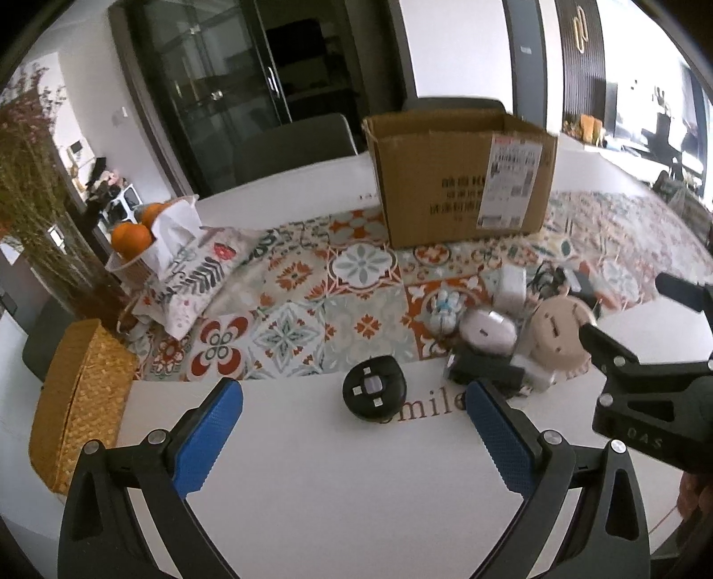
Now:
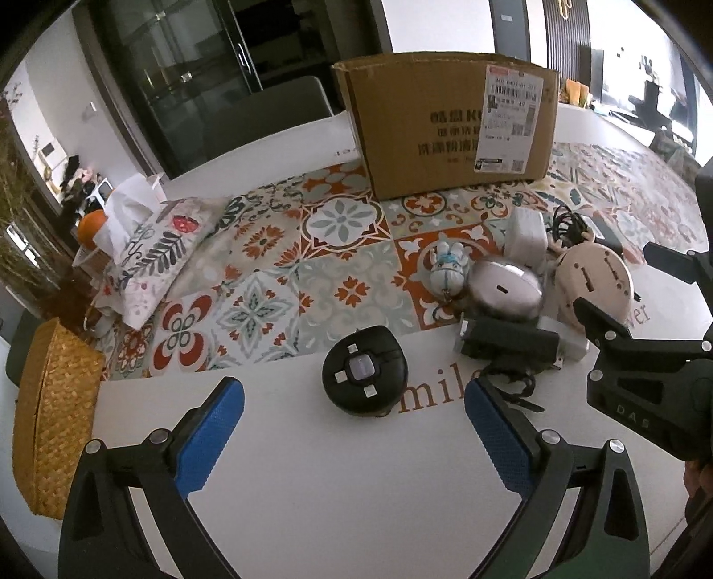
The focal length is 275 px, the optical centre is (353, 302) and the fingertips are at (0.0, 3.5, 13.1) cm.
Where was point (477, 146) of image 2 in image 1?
[480, 206]
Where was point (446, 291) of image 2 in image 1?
[441, 331]
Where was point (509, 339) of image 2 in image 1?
[486, 371]
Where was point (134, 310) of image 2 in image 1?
[177, 323]
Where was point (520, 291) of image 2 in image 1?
[498, 335]
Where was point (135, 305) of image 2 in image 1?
[178, 318]
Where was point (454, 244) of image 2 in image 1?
[452, 293]
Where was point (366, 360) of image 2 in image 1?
[377, 379]
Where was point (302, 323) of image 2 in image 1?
[327, 348]
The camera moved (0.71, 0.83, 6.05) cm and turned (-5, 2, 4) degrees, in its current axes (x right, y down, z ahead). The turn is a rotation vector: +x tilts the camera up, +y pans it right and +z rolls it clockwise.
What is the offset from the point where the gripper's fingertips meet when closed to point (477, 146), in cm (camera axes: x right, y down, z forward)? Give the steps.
Same point in image 1: (480, 206)
Lens distortion: too large to triangulate
Estimated depth ≈ 22.7 cm
Right of the camera ≈ 12.7 cm
Down from the camera ≈ -16.0 cm
Offset = (right, down, depth) − fingertips = (12.7, -16.0, 22.7) − (0.0, 3.5, 13.1) = (12.7, -19.5, 9.6) cm
Between the fingers? no
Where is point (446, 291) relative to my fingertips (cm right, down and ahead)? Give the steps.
Same point in image 1: (441, 331)
Lens distortion: small
Without the rotation = (441, 331) rotated by (5, -2, -4) degrees = (431, 301)
Parallax in x = 431 − 446 = -15 px
Pixels from centre = 431 − 353 = 78 px
Depth = (focal length × move right − pixels from centre × move ahead) / parallax = (275 × 0.71 − 78 × 6.05) / (-15) = (195.25 − 471.9) / (-15) = -276.65 / (-15) = 18.4 cm
Right of the camera ≈ 6.6 cm
Down from the camera ≈ -0.8 cm
Offset = (right, down, depth) − fingertips = (6.6, -0.8, 18.4) − (0.0, 3.5, 13.1) = (6.6, -4.3, 5.3) cm
Between the fingers? no
